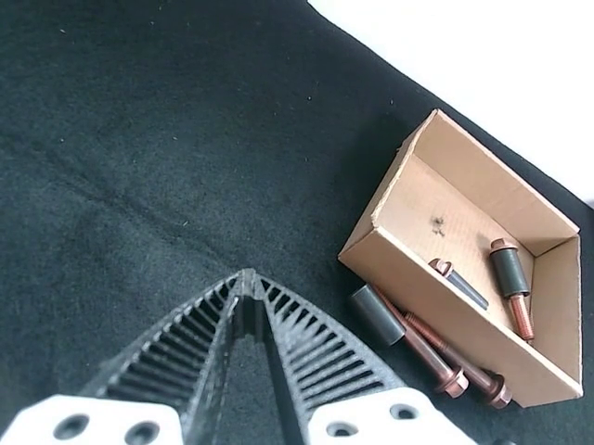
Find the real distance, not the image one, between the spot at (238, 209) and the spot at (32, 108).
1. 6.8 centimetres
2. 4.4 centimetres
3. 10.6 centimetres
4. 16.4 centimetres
3.
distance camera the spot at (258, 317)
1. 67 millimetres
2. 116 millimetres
2.
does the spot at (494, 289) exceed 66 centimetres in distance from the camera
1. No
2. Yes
1.
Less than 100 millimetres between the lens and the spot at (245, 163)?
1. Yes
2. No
2.
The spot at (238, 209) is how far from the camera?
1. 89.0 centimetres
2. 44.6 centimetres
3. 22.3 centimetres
3.
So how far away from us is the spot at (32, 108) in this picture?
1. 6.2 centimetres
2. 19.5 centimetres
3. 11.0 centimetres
2.
